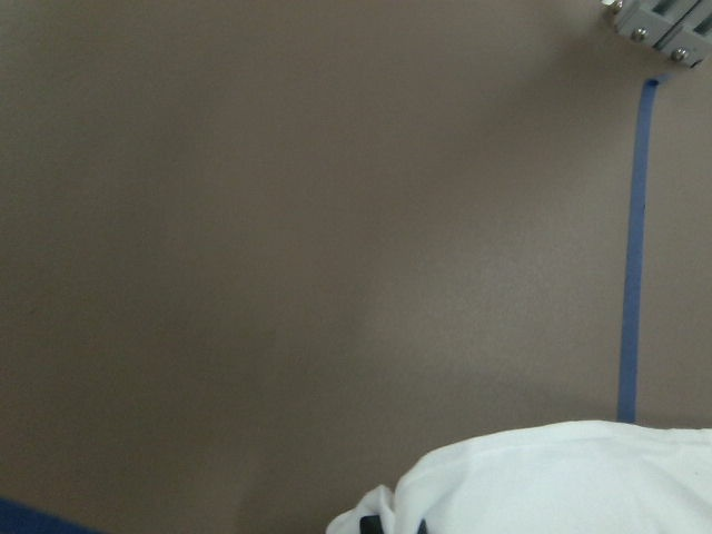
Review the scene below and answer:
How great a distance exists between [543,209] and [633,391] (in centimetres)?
10.4

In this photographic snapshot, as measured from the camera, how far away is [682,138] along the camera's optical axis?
341 millimetres

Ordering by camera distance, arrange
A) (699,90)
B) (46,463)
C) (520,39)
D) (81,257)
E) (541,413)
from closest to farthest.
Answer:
(46,463) < (81,257) < (541,413) < (520,39) < (699,90)

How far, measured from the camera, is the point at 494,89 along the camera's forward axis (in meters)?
0.32

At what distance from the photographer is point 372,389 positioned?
22.4 centimetres

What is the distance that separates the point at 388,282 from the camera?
247 millimetres

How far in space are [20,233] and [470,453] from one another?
203 millimetres

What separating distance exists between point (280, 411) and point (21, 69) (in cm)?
20.1

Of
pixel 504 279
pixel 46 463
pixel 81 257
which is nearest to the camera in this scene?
pixel 46 463

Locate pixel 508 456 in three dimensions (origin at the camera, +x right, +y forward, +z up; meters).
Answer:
(0.062, 0.210, -0.076)

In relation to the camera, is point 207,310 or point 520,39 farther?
point 520,39

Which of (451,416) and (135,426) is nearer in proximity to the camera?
(135,426)

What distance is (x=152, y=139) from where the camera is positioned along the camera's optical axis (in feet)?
0.81

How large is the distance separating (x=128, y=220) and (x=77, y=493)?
0.11 meters

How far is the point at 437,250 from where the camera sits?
0.26 meters

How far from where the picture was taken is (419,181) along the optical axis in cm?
27.4

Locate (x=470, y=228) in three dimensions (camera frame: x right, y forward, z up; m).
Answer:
(0.059, 0.270, 0.022)

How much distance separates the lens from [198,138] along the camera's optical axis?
25.2cm

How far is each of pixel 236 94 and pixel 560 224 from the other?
7.39 inches

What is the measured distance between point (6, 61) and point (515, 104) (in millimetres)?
272

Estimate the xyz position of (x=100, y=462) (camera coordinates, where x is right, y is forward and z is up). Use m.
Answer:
(-0.093, 0.188, -0.070)

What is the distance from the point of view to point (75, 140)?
0.23 m

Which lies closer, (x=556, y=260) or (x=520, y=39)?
(x=556, y=260)
